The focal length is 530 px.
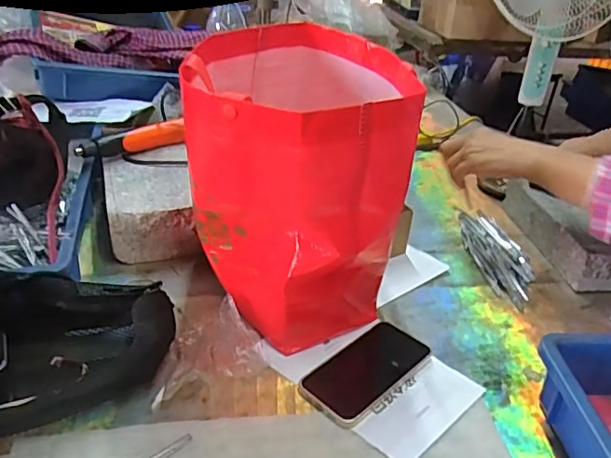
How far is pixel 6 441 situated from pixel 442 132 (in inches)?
37.06

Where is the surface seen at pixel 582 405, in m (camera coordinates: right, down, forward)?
(0.236, 0.150, 0.455)

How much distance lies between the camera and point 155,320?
55.0 cm

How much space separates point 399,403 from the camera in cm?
53.4

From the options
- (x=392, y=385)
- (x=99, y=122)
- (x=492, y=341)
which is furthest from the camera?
(x=99, y=122)

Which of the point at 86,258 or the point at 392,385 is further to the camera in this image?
the point at 86,258

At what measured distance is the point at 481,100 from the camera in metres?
2.069

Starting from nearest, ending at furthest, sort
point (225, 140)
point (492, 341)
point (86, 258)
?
point (225, 140), point (492, 341), point (86, 258)

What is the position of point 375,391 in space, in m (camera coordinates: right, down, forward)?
(0.072, 0.166, 0.544)

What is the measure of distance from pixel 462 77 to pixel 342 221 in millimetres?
1758

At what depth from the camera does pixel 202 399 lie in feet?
1.723

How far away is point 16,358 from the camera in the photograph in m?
0.521

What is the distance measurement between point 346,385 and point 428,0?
1289 mm

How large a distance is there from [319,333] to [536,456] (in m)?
0.240

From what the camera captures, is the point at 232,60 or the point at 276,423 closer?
the point at 276,423

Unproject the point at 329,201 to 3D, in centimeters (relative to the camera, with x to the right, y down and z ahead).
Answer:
(2.2, -2.5, 48.8)

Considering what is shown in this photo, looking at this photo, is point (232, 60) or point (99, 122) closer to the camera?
point (232, 60)

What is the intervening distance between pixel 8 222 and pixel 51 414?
0.801 ft

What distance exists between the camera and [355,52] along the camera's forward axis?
0.600 metres

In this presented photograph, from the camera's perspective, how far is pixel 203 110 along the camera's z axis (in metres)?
0.471

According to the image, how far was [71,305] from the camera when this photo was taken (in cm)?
54.5

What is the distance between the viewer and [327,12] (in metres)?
1.310

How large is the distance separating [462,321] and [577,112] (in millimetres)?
1942
